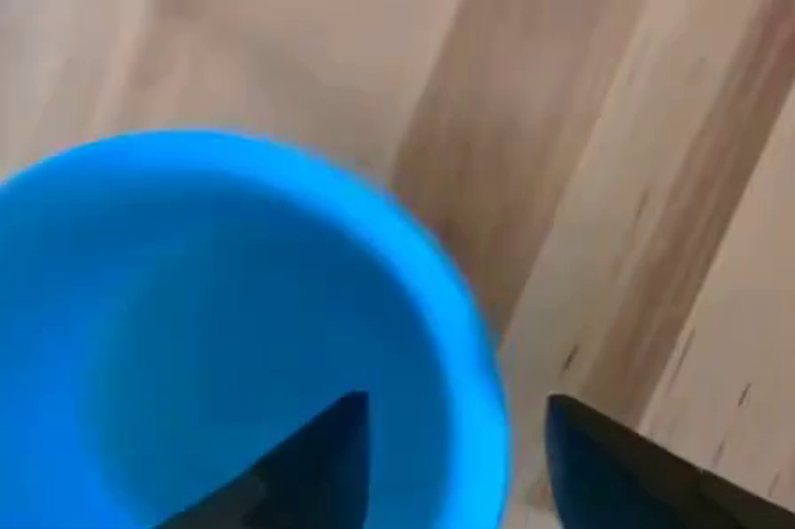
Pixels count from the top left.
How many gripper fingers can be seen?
Two gripper fingers can be seen.
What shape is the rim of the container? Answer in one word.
Round
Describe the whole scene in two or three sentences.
A bright blue bowl, partly cut off by the left and bottom edges, sits on a wooden surface with light and darker brown strips. Two dark gripper fingers reach in from the bottom, one overlapping the bowl and the other to its right. The picture is slightly blurry.
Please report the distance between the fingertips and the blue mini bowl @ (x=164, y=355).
90 millimetres
